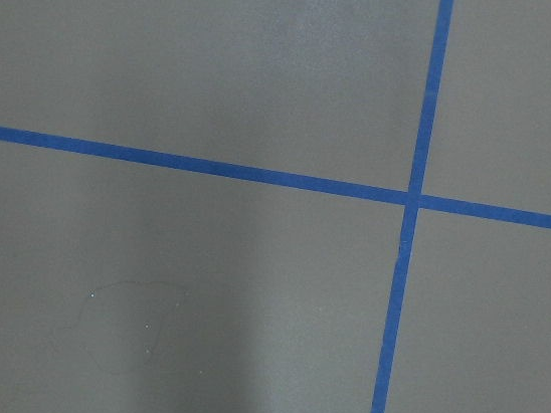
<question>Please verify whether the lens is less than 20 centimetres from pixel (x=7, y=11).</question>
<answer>No.</answer>
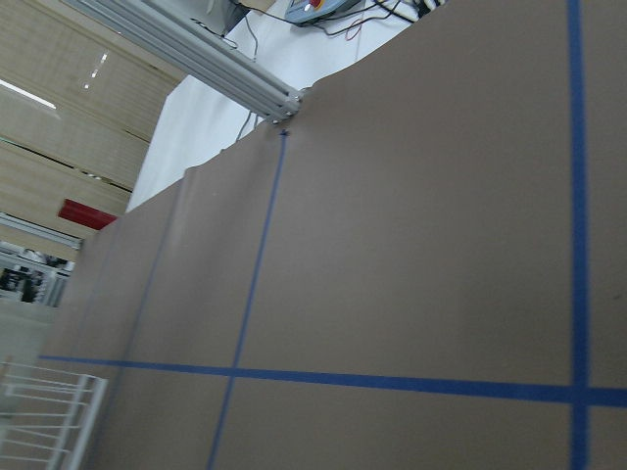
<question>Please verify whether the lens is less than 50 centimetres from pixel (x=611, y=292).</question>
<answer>Yes.</answer>
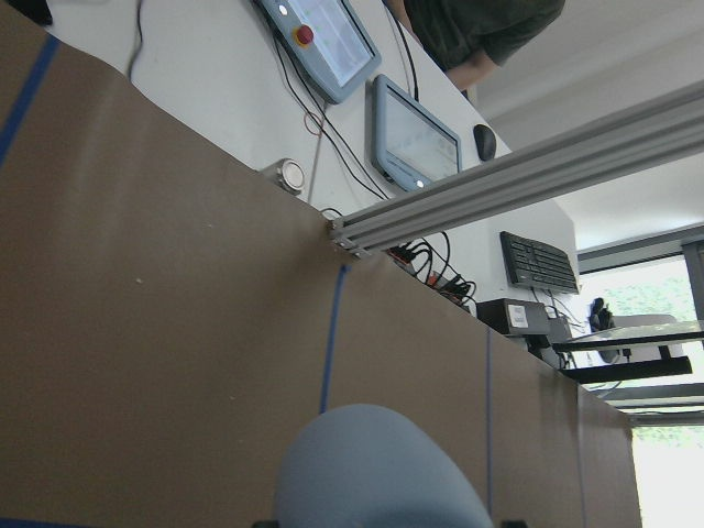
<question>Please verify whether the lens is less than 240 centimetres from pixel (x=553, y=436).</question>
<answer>Yes.</answer>
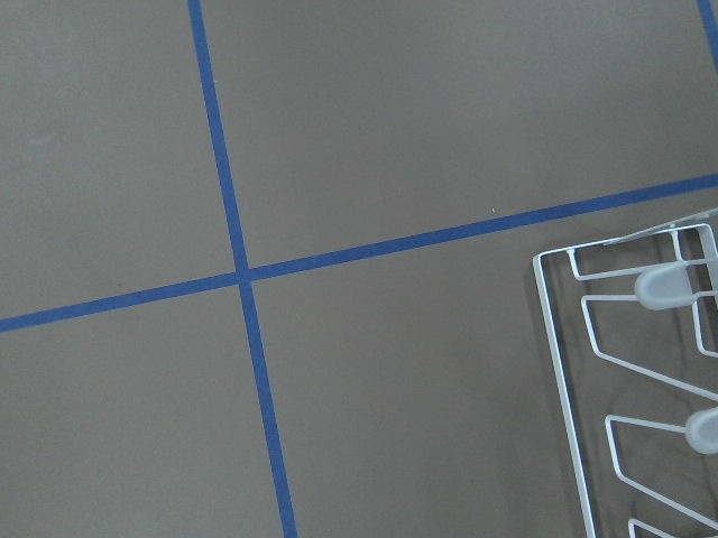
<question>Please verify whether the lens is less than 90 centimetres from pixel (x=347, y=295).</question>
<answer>Yes.</answer>
